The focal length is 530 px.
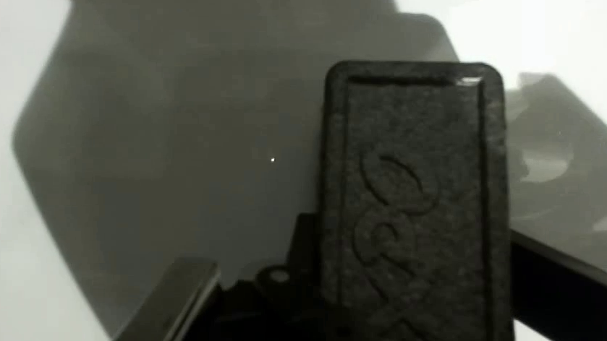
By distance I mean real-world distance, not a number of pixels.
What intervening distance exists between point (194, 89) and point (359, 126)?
0.079 metres

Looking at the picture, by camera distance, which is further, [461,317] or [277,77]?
[277,77]

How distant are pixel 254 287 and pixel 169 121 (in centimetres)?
9.5

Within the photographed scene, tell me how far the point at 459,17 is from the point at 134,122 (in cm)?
12.3

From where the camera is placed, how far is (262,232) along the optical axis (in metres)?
0.183

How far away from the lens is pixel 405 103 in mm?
147

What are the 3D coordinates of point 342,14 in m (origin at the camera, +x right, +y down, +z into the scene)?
(0.014, -0.056, 0.194)

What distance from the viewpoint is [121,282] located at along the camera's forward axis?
187 mm

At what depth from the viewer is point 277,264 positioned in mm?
123

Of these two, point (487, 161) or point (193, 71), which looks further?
point (193, 71)

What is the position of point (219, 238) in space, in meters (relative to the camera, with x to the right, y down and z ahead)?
(-0.029, 0.024, 0.185)

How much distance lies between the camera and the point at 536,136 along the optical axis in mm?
177

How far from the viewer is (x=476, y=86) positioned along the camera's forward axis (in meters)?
0.148

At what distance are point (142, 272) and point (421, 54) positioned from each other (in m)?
0.124

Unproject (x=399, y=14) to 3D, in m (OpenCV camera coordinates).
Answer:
(0.034, -0.056, 0.190)

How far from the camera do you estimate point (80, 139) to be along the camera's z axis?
0.661 feet

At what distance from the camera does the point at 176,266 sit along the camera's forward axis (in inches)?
4.80

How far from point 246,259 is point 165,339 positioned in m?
0.086

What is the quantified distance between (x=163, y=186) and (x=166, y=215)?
1.1 cm

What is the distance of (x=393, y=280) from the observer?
129 mm
